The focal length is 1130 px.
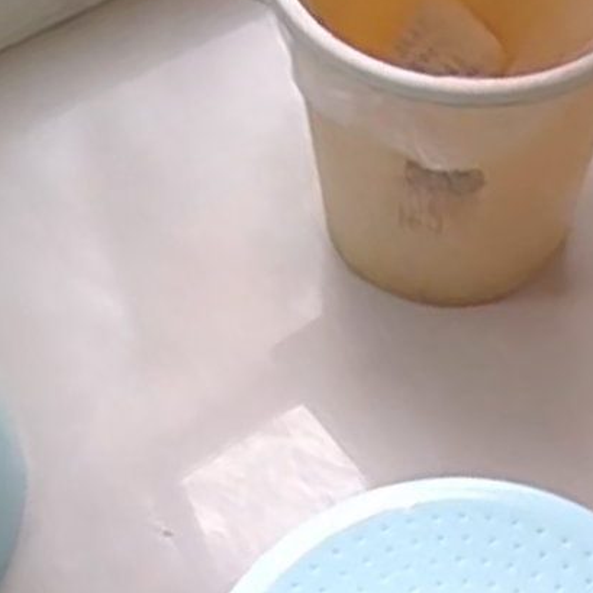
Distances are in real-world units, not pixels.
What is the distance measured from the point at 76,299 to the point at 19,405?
89mm

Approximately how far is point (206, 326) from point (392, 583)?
0.412 metres

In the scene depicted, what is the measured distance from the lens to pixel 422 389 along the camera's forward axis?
855mm

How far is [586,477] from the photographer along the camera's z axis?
0.821 metres

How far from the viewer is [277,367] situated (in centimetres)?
87.8

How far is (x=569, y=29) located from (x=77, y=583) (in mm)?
551

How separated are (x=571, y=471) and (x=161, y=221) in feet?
1.250

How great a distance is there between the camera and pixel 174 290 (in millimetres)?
900

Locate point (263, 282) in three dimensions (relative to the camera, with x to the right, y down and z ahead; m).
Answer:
(-0.026, -0.011, 0.917)

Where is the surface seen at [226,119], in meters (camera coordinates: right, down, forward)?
(-0.058, -0.150, 0.986)

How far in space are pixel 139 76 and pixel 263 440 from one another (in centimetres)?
36.2

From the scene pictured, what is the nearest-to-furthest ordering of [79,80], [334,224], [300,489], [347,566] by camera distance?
1. [347,566]
2. [300,489]
3. [334,224]
4. [79,80]

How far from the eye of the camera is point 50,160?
946 millimetres

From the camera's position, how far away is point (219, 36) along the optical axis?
1027mm

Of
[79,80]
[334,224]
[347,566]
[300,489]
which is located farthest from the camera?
[79,80]

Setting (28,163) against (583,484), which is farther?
(28,163)

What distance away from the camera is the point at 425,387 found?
856mm

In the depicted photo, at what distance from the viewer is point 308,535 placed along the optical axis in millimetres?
532

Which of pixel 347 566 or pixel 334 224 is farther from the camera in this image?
pixel 334 224

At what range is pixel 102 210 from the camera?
0.921 meters

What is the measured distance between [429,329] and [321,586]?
387 millimetres

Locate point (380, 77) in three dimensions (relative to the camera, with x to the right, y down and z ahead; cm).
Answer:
(4.9, -12.6, 66.2)

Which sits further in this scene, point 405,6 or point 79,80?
point 79,80
